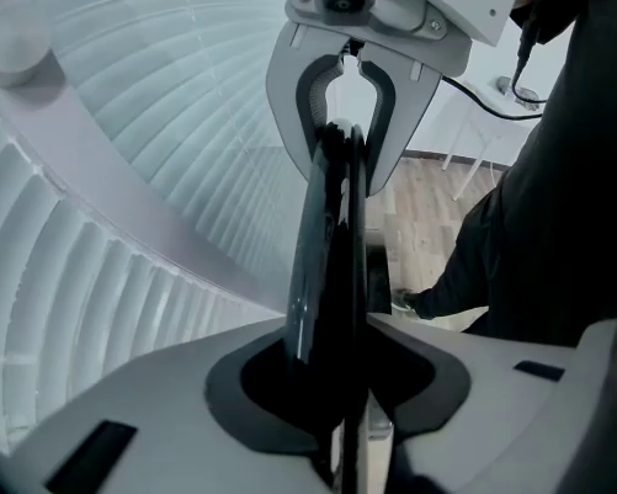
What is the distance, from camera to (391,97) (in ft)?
0.28

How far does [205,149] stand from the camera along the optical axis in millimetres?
203

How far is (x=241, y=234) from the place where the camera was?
320 mm

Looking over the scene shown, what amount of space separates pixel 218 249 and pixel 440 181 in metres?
1.43

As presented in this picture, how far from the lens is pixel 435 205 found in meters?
1.04

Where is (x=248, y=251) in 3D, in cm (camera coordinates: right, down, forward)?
(-11.1, 1.0, 34.3)

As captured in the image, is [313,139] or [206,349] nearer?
[206,349]

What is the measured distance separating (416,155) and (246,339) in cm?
156.5

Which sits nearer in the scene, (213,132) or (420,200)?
(213,132)

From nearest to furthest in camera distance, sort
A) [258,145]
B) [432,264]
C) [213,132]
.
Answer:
[213,132], [258,145], [432,264]

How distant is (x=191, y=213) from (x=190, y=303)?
11.6 centimetres

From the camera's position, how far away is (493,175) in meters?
1.03

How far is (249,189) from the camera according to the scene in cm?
32.0

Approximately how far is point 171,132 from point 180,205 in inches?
3.04

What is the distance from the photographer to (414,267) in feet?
3.14

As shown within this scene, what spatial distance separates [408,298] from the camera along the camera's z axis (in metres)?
0.87

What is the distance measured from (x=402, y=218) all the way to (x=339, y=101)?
0.87 m

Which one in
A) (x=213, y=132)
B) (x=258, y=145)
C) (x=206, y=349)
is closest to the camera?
(x=206, y=349)

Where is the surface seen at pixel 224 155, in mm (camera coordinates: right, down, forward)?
(-123, -127, 242)

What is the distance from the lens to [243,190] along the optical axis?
0.30 meters

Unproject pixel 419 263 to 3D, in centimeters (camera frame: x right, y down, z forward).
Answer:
(62.8, 10.4, 95.9)

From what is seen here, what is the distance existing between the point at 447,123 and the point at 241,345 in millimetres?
1569

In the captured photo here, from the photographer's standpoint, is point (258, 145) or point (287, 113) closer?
point (287, 113)
